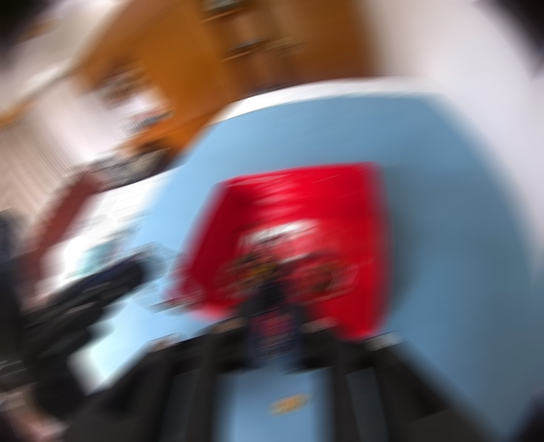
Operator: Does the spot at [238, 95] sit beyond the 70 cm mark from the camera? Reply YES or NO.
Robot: YES
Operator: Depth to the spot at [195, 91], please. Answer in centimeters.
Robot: Somewhere near 170.9 cm.
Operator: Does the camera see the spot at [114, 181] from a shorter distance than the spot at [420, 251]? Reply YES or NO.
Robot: NO
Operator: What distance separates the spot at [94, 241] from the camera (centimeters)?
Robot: The camera is 101.1 cm from the spot at [94, 241].
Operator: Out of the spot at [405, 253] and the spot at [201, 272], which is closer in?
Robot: Going with the spot at [405, 253].
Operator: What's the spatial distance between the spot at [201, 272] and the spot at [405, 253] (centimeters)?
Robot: Around 29.3 cm.
